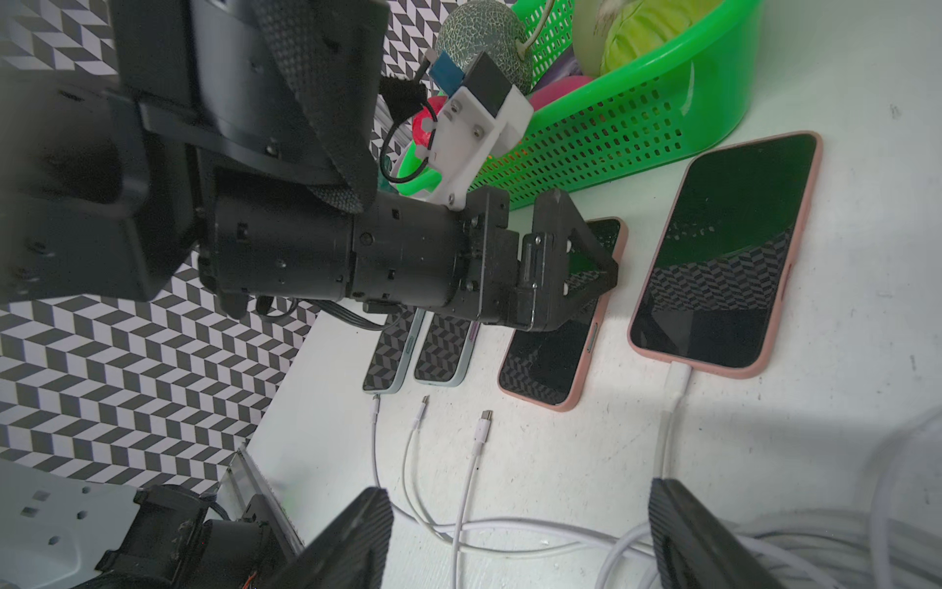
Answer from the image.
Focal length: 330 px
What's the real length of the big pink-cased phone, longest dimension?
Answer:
14.7 centimeters
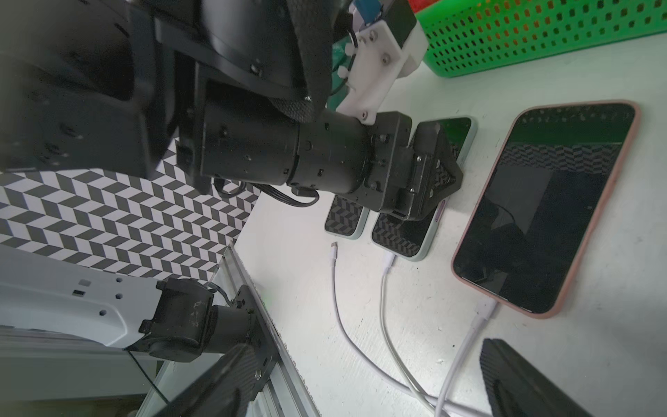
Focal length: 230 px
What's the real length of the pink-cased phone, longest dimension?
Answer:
15.1 centimeters
